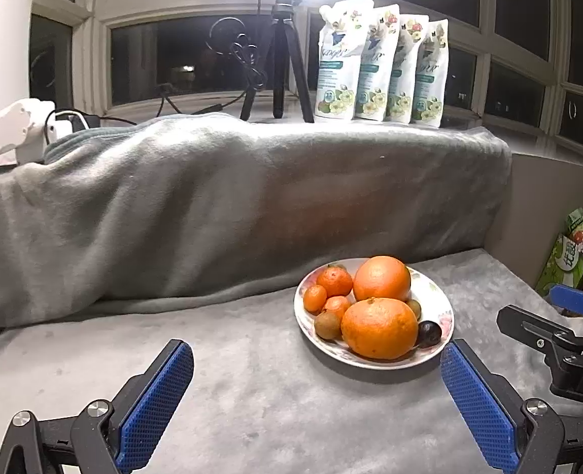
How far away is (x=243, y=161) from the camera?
31.0 cm

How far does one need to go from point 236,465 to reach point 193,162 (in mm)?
280

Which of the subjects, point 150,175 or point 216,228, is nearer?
point 150,175

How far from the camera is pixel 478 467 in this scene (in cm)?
16.7

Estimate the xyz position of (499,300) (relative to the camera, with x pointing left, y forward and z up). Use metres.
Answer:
(-0.286, 0.355, -0.086)

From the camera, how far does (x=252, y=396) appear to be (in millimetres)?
255

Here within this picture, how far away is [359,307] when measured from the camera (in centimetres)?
26.9

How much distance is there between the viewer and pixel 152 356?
288 mm

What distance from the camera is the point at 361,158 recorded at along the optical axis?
0.35 meters

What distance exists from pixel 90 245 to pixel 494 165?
22.11 inches

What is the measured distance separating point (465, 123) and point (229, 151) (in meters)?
1.36

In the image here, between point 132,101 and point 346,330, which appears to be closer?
point 346,330

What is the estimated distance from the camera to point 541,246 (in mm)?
579

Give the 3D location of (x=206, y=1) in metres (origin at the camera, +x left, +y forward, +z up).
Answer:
(0.288, 0.759, 0.752)

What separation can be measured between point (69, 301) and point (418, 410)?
39.6cm

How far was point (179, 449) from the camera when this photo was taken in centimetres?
20.1

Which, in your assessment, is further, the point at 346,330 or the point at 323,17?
the point at 323,17

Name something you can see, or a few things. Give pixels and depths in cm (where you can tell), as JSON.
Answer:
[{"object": "flowered white plate", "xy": [440, 306], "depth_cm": 31.9}, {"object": "dark plum", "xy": [427, 333], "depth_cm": 26.8}, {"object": "white power strip", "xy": [13, 131]}]
